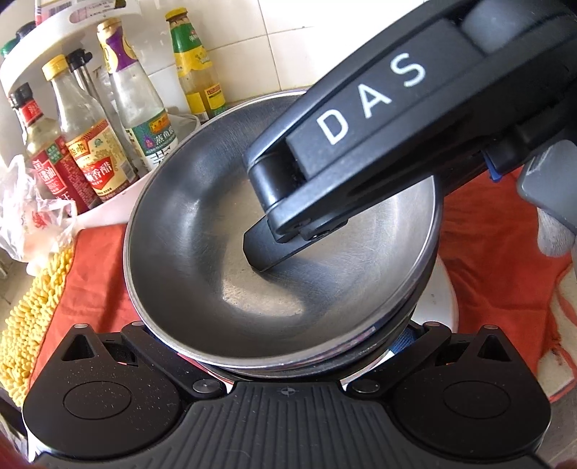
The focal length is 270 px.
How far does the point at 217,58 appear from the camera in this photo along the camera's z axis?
49.4 cm

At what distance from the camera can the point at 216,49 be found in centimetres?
47.7

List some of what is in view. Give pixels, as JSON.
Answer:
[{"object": "top bowl", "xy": [202, 253]}]

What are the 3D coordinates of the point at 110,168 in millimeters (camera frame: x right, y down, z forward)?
(-219, -94, 272)

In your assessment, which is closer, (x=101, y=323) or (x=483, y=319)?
(x=483, y=319)

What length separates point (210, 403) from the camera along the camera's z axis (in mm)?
53

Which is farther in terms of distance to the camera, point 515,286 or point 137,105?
point 137,105

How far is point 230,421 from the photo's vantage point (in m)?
0.048

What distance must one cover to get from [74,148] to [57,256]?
0.501ft

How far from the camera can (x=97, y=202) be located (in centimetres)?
29.3

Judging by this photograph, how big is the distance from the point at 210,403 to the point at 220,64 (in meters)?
0.651

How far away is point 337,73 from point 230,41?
0.600 m

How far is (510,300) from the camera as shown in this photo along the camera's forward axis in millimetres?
154

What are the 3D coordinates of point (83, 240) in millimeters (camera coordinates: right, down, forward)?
(-268, -5, 279)

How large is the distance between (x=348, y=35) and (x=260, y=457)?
2.217ft

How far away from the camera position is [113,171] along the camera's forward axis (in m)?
0.276

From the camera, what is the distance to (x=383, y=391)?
5.7cm

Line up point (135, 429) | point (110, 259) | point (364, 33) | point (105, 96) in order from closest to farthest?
point (135, 429), point (110, 259), point (105, 96), point (364, 33)
